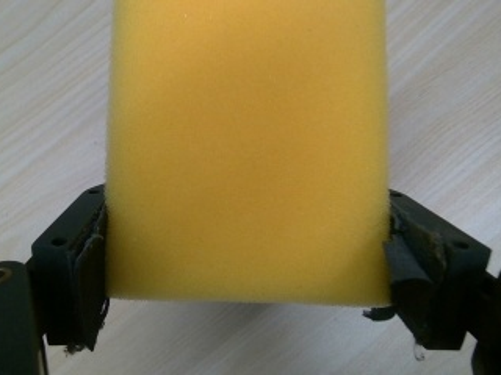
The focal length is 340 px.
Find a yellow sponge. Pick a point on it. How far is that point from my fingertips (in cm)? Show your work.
Where the fingertips would meet: pixel (238, 210), depth ≈ 11.4 cm
Yellow sponge: pixel (248, 172), depth ≈ 8.0 cm
Forward = object depth − fingertip depth = 8.0 − 11.4 = -3.4 cm
Right of the fingertips ≈ -0.1 cm
Down from the fingertips ≈ -1.1 cm
Straight-line distance = √(forward² + right² + down²) = √((-3.4)² + (-0.1)² + (-1.1)²) = 3.6 cm
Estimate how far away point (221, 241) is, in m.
0.079
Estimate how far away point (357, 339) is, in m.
0.157
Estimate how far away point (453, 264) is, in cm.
6.6
